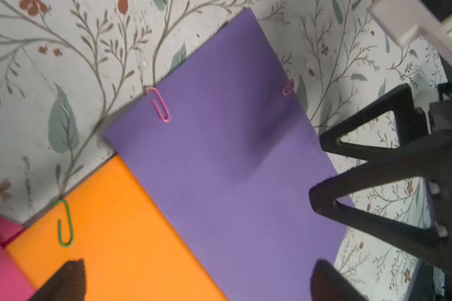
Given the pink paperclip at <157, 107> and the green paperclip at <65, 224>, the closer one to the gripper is the green paperclip.
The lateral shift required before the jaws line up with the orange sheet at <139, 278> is 0.031 m to the left.
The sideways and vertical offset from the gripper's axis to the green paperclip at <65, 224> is 0.065 m to the left and 0.025 m down.
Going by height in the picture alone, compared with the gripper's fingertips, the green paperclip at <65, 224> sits higher.
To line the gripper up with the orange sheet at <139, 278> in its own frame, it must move 0.064 m down.
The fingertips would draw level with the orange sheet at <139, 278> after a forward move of 0.043 m.
